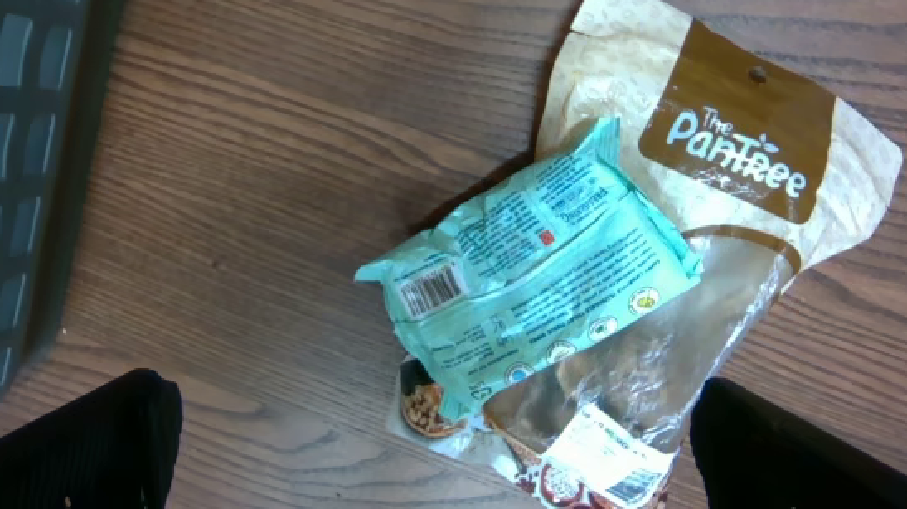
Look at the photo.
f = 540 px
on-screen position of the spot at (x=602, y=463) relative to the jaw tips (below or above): below
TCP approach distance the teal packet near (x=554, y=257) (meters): 0.114
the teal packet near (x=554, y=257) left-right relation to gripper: right
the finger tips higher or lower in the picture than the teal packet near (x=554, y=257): lower
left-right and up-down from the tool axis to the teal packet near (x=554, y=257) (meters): 0.050 to the right / 0.038 down
